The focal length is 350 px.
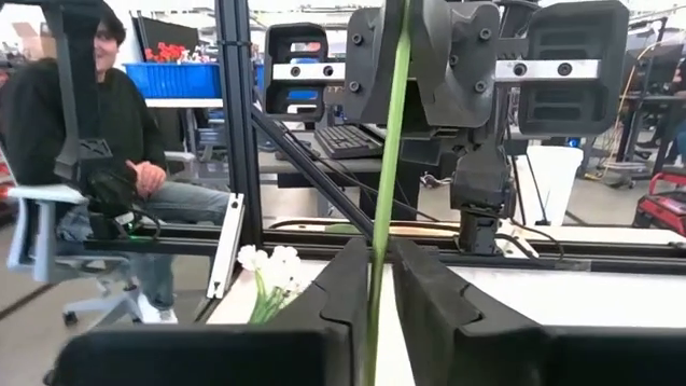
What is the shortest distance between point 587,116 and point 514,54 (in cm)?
5.0

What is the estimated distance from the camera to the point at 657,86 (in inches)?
137.63

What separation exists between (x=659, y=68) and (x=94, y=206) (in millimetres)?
4807

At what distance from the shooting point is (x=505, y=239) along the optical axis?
0.529m

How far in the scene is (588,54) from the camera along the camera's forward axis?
174 millimetres

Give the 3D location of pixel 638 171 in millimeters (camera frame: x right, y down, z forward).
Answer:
(3055, -218, 3522)

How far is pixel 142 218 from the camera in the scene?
0.594m

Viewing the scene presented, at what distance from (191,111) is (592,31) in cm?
301.5

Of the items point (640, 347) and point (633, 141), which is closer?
point (640, 347)

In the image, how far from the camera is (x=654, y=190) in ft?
10.468

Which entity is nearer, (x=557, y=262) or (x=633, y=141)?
(x=557, y=262)

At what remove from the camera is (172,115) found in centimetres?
276.1

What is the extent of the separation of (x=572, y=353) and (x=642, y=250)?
26.70 inches

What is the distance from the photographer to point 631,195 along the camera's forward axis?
329.6cm

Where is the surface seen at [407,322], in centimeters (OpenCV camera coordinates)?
(1.6, 3.3, 8.7)

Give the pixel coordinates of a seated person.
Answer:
(128, 123)

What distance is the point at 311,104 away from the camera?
21.2 cm

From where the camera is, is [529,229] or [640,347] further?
[529,229]
